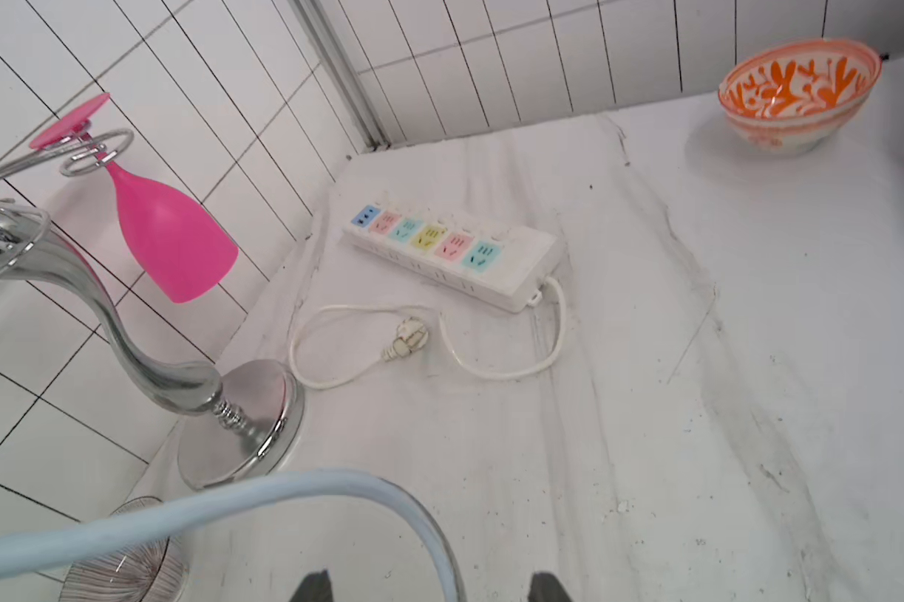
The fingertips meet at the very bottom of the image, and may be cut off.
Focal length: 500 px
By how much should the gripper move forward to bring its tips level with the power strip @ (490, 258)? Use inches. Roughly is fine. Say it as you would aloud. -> Sixteen inches.
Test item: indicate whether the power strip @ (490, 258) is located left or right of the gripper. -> Right.
